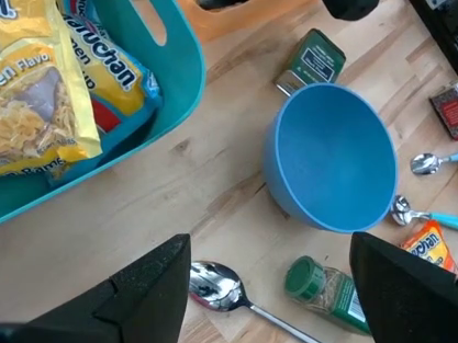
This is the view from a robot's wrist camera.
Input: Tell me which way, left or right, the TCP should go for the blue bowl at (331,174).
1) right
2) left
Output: 1
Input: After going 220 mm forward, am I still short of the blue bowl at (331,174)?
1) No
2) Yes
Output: 2
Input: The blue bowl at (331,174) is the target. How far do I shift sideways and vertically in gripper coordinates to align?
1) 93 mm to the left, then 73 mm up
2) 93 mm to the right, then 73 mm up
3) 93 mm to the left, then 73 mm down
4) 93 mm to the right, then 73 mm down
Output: 4
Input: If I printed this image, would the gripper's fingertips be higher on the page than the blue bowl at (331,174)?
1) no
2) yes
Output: 1
